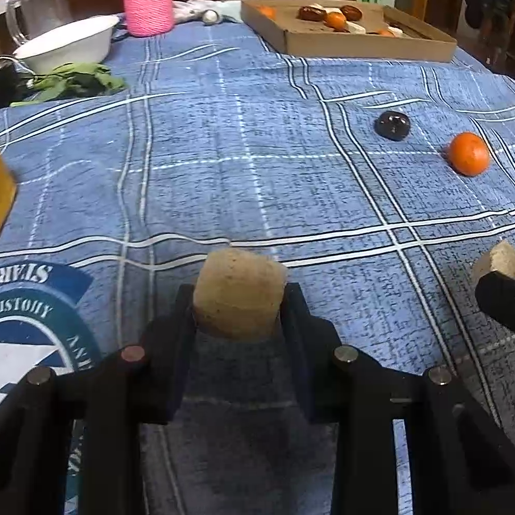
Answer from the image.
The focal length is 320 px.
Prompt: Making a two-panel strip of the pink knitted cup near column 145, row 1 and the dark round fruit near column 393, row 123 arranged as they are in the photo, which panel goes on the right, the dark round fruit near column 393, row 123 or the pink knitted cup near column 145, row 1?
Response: the dark round fruit

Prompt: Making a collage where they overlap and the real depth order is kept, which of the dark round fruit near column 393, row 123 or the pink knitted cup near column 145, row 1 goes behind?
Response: the pink knitted cup

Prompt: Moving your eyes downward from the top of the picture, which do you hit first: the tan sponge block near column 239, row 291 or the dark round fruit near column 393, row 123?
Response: the dark round fruit

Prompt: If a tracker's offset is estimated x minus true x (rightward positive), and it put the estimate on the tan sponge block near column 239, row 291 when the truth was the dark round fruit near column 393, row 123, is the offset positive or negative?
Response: negative

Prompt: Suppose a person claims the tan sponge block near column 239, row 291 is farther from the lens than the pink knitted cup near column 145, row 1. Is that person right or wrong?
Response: wrong

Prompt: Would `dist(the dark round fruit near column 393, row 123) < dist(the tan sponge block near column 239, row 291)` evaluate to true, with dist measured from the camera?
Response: no

